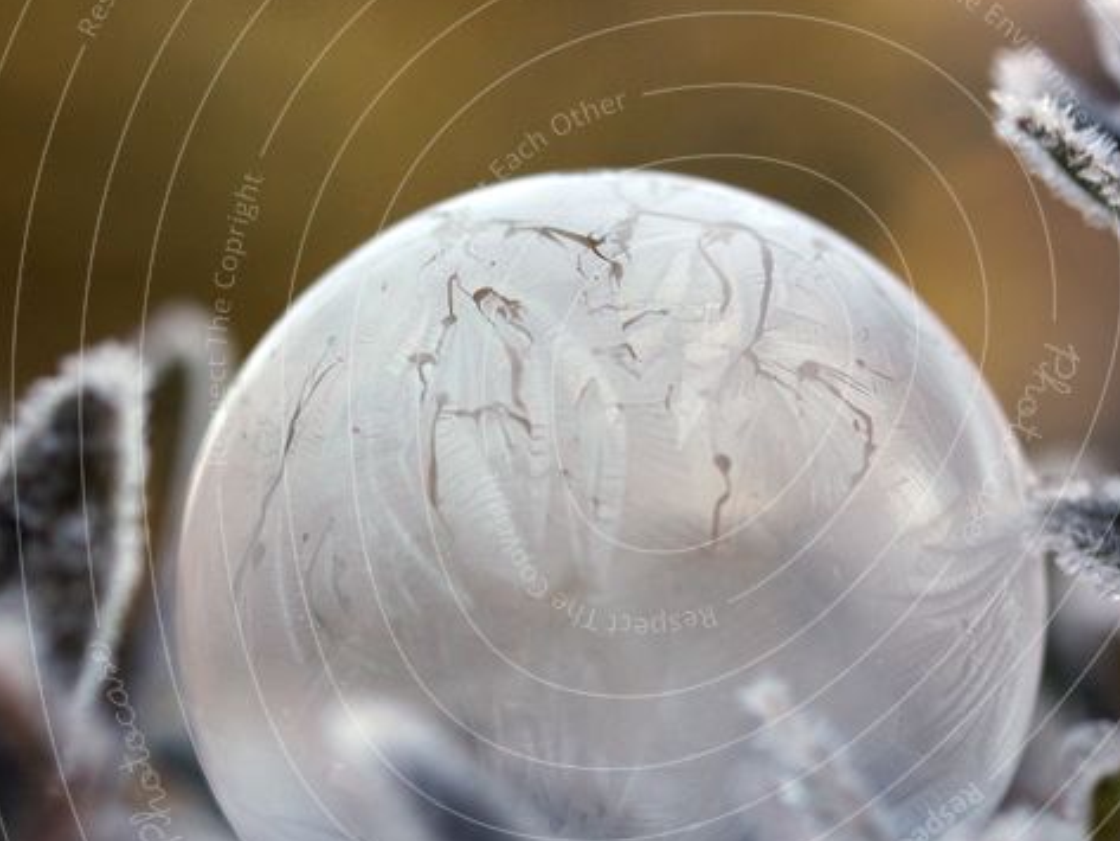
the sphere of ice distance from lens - 122mm
